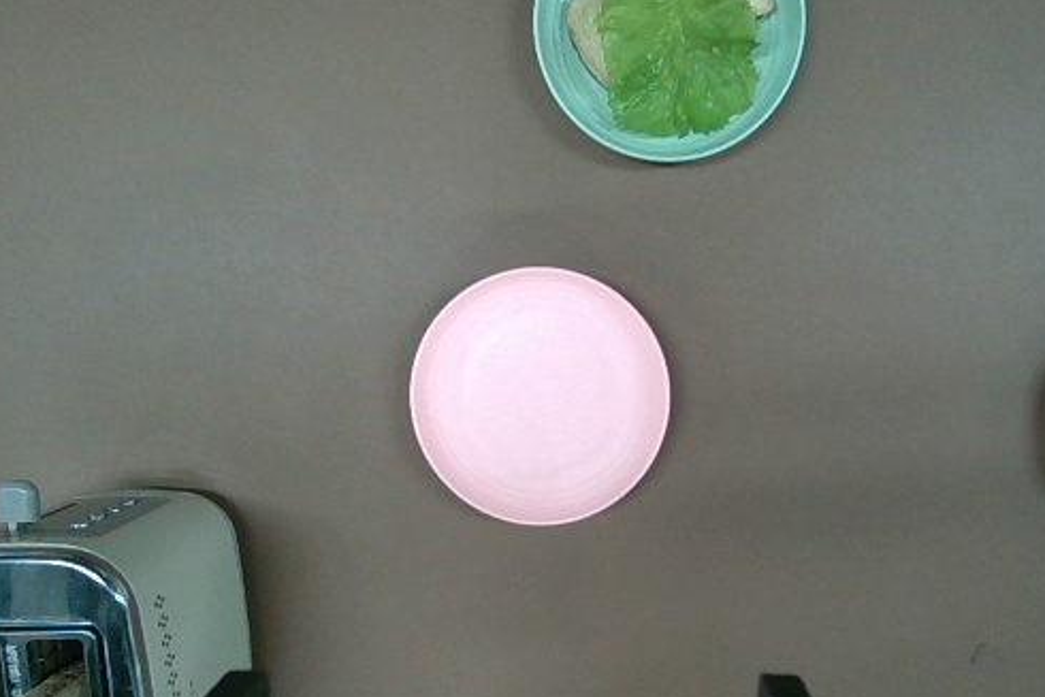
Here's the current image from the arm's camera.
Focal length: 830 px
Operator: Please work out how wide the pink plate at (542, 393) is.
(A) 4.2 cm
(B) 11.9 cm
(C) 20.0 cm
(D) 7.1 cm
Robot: C
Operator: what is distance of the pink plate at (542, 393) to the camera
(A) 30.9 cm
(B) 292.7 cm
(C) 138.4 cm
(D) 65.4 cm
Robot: D
